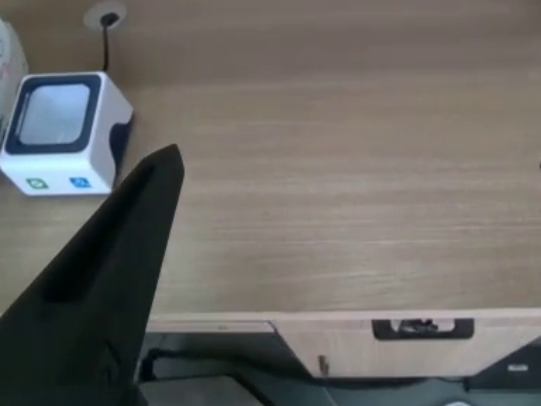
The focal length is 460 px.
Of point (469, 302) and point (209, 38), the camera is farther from point (209, 38).
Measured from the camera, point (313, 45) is 525mm away.
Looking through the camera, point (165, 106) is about 512mm away.
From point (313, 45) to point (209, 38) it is 127mm.
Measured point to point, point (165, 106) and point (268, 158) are 137mm apart.
